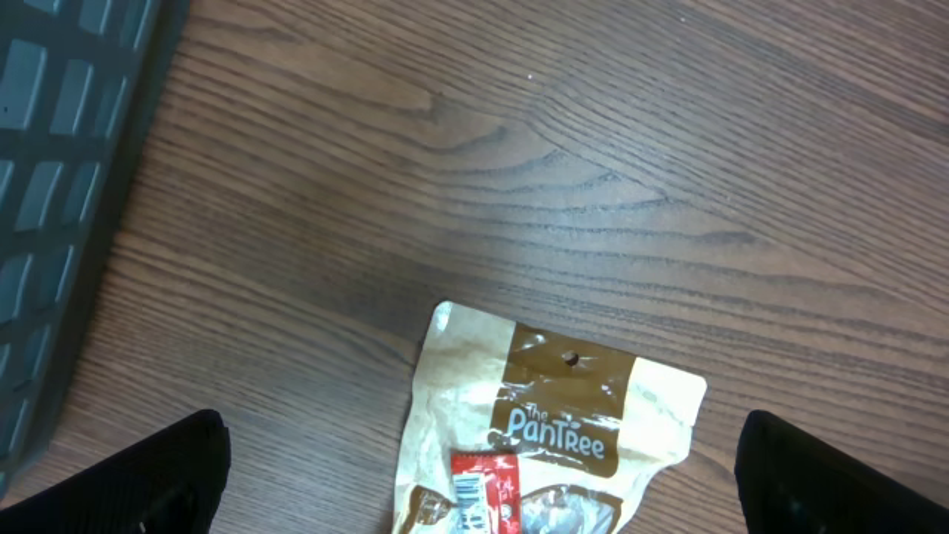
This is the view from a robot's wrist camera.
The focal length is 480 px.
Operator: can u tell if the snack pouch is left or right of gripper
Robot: Right for the snack pouch.
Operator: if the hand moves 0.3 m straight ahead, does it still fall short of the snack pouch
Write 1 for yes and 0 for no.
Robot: 0
